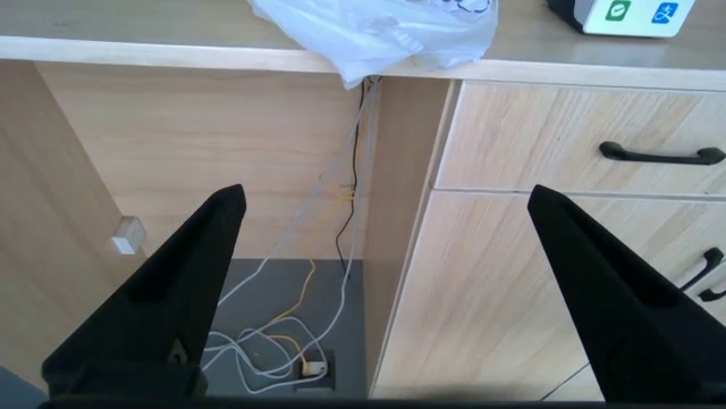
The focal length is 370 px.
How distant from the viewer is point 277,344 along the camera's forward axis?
1.09 metres

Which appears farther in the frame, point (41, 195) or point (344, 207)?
point (344, 207)

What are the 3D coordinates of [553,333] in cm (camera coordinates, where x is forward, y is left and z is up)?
(68.2, -34.8, -22.1)

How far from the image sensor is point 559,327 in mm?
666

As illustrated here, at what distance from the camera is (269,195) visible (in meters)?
1.07

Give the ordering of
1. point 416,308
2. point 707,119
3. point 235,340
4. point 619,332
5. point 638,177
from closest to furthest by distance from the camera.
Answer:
point 619,332
point 707,119
point 638,177
point 416,308
point 235,340

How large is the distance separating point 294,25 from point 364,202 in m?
0.83

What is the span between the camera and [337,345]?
1098 mm

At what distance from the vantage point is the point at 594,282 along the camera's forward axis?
94 millimetres

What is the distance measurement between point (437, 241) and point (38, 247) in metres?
0.87

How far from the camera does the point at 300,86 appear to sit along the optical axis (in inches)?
32.74

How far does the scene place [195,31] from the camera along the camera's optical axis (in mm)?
299

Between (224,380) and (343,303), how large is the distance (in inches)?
15.55

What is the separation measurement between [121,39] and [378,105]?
58.9 centimetres

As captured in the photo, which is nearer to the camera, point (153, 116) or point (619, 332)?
point (619, 332)

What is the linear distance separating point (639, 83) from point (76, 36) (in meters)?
0.45

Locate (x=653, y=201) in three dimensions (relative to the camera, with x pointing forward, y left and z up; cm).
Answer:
(43.2, -33.9, 1.3)

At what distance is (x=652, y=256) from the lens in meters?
0.51

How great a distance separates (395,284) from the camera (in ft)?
1.93

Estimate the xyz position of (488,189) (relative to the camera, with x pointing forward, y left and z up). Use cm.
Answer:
(40.7, -13.7, 2.5)

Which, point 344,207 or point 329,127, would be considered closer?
point 329,127

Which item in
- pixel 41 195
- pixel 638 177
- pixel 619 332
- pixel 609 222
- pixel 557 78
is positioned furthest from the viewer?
pixel 41 195

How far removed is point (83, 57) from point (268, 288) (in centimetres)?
99.8
